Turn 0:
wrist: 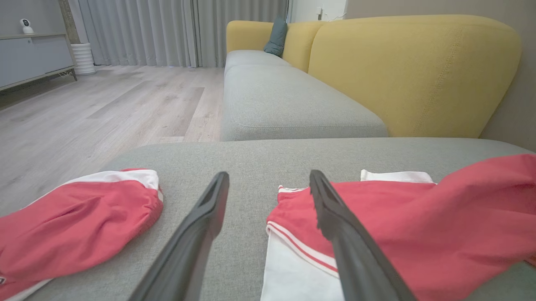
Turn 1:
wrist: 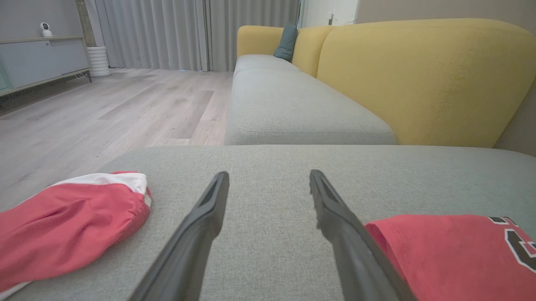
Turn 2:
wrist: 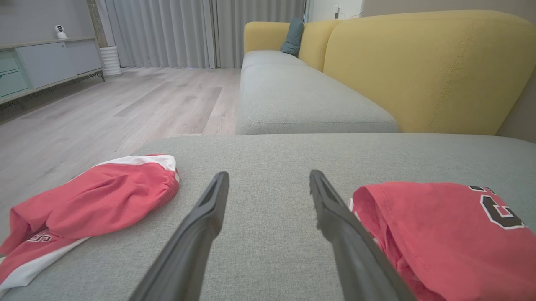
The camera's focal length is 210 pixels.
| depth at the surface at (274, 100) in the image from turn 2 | 74.6 cm |
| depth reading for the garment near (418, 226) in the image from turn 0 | 20.1 cm |
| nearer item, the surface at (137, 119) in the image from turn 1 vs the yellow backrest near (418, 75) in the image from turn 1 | The yellow backrest near (418, 75) in the image from turn 1 |
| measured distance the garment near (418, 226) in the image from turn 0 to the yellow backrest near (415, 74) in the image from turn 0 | 63.7 cm |
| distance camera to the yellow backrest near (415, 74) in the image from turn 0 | 63.6 cm |
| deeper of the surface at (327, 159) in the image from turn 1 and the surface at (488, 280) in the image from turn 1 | The surface at (327, 159) in the image from turn 1 |
